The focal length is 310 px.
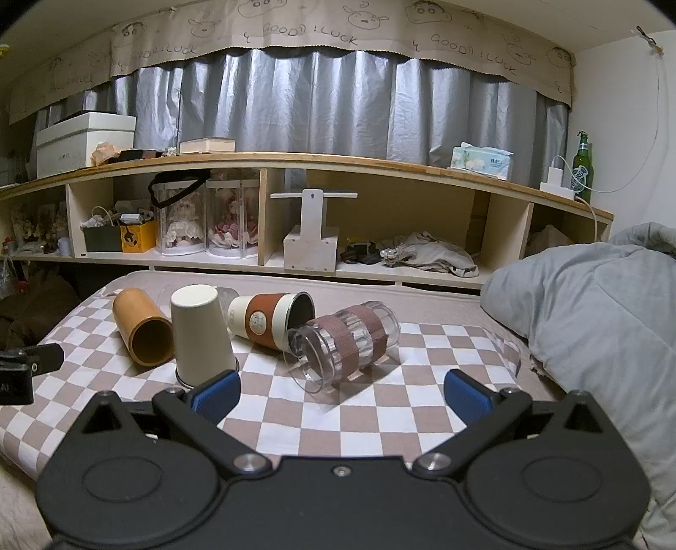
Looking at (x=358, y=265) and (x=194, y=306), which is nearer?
(x=194, y=306)

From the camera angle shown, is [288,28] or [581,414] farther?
[288,28]

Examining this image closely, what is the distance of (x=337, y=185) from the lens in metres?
0.925

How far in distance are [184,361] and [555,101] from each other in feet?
4.456

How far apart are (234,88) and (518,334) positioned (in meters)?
1.094

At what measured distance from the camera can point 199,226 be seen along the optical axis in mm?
832

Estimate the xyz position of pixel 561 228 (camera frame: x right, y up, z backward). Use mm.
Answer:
(788, 237, -934)

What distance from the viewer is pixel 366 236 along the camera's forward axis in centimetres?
97.2

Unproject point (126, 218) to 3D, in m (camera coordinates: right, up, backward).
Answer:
(-0.657, 0.226, -0.763)

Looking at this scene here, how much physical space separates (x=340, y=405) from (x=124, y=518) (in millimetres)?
303

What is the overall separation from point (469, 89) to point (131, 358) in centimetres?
116.9

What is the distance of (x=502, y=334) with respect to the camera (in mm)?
619

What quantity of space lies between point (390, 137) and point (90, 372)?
3.217 ft

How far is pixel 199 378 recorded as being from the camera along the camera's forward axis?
31.8 cm

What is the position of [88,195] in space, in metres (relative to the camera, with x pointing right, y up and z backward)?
(-0.861, 0.329, -0.755)

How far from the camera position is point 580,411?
69mm

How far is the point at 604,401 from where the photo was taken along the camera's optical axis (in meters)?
0.324

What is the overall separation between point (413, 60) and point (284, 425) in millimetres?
1068

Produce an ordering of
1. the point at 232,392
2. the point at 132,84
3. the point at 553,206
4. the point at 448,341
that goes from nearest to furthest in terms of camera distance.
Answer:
the point at 232,392, the point at 448,341, the point at 553,206, the point at 132,84

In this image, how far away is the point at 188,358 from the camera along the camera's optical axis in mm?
310

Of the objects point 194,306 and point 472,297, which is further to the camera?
point 472,297

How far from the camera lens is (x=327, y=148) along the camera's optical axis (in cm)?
94.0

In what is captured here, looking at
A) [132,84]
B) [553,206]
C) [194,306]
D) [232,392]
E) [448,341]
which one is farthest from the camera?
[132,84]
